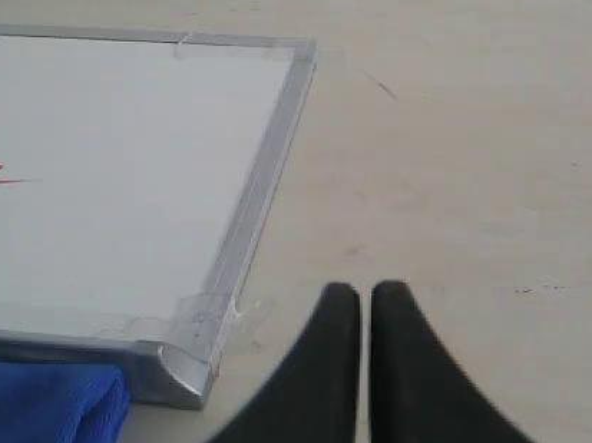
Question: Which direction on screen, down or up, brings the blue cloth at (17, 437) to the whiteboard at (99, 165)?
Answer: up

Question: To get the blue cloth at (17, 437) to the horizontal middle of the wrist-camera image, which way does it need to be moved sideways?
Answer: right

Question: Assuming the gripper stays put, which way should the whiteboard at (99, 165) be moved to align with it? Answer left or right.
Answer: right

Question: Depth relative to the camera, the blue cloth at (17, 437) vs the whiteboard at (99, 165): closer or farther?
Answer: closer

